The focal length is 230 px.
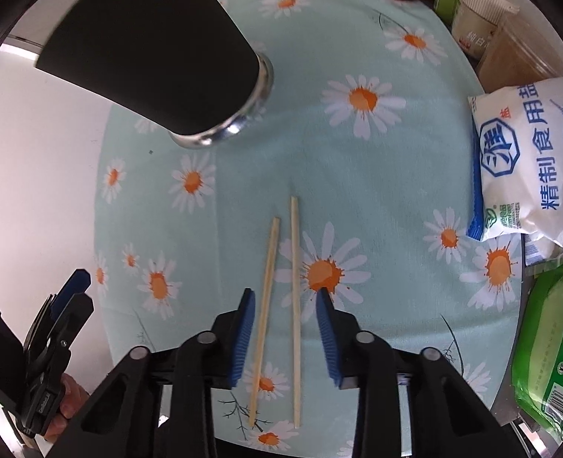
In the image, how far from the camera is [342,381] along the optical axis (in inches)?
2.35

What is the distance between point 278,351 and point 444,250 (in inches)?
5.47

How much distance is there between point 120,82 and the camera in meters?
0.089

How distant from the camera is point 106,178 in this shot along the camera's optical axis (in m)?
0.238

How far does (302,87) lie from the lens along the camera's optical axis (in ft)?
0.523

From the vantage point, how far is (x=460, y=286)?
0.384 ft

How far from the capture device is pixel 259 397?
0.515 ft

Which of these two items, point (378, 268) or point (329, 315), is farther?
point (378, 268)

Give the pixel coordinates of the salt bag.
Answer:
(524, 159)

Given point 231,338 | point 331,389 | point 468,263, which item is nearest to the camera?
point 231,338

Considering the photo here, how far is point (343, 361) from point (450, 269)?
0.110m

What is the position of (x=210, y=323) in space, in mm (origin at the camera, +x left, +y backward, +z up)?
(60, -174, -78)

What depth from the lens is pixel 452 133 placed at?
0.122 metres

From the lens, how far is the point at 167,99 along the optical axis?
12.2 centimetres

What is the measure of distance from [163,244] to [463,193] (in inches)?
9.86

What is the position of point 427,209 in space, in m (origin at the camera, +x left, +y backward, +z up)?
(-0.096, -0.129, 0.014)

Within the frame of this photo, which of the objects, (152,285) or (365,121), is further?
(152,285)

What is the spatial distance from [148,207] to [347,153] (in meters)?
0.191
